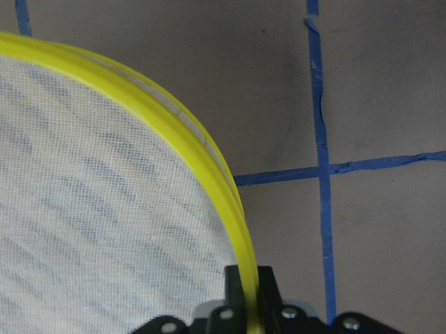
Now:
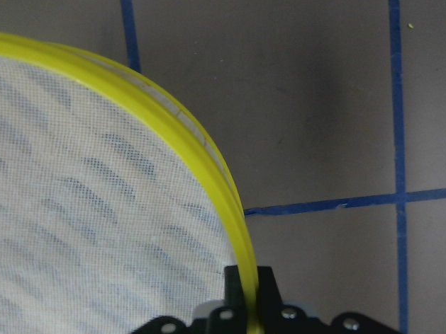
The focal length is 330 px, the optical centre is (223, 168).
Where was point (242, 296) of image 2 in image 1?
on the gripper
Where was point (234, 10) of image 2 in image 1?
out of view
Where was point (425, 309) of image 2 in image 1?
out of view
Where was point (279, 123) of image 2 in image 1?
out of view
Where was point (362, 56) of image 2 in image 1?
out of view
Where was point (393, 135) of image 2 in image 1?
out of view
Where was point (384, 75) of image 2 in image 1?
out of view
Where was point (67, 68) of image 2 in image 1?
moved
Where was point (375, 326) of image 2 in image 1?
on the gripper
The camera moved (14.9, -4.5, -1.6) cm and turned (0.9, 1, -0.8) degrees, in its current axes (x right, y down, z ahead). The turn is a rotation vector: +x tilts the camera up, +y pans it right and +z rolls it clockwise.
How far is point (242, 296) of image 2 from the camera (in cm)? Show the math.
Same point in image 1: it moves with the camera, so can't triangulate
Depth by eye ≈ 13.0 cm
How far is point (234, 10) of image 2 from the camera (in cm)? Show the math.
Same point in image 1: out of view, so can't triangulate
Depth by eye ≈ 28.9 cm
